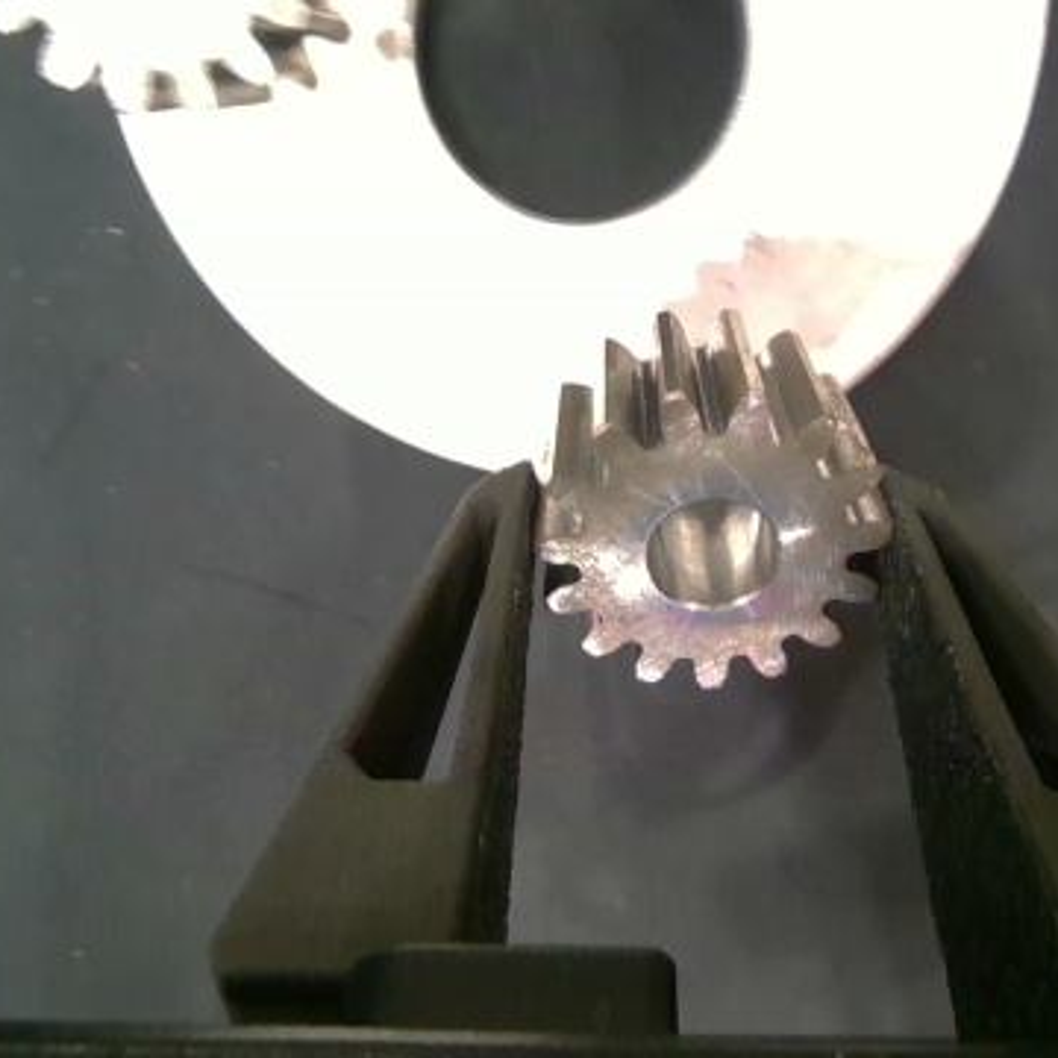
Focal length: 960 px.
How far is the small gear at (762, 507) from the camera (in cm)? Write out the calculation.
Physical size ≈ 3.9 cm
Edge pixels: (550, 474), (890, 528)
Size in pixels = √((890 − 550)² + (528 − 474)²) = 344 px
Distance = focal length × physical size / size in pixels = 960 × 3.9 / 344 = 10.9 cm
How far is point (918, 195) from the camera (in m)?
0.16
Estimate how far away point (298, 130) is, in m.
0.14
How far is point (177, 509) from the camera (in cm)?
17.6
